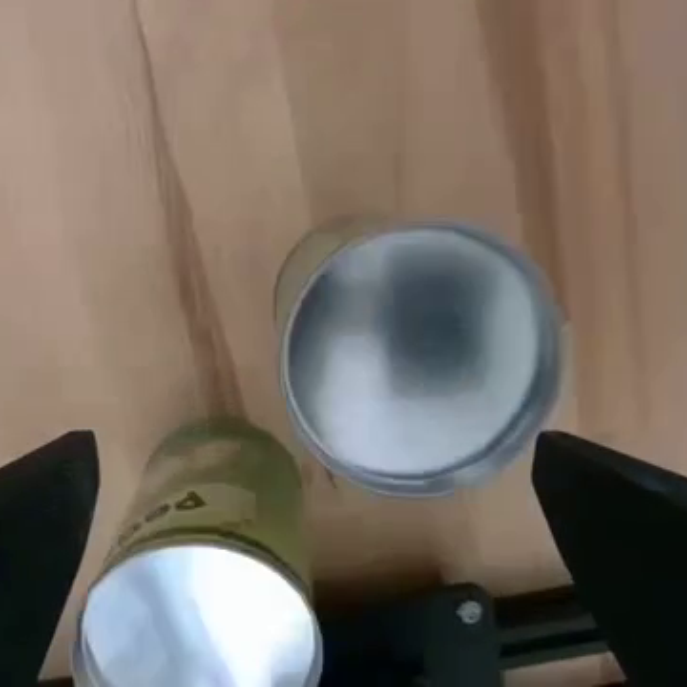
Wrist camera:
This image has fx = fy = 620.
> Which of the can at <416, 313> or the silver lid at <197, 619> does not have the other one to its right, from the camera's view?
The can
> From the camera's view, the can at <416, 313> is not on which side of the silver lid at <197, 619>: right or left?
Left
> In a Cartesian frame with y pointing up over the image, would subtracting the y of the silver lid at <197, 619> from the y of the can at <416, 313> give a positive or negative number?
Positive
